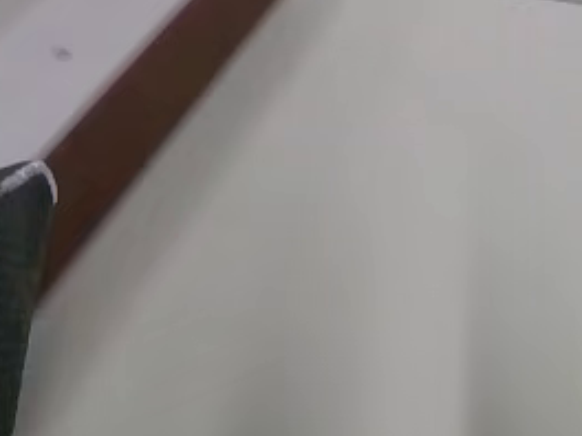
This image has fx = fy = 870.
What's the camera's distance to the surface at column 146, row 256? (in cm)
18.0 cm

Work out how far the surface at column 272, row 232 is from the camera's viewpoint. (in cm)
18.6 cm

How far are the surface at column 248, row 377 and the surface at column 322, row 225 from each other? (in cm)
4.1 cm

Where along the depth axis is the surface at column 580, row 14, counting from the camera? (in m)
0.251 m

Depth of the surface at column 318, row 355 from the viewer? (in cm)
16.6 cm

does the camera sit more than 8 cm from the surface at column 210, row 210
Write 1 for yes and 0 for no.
1

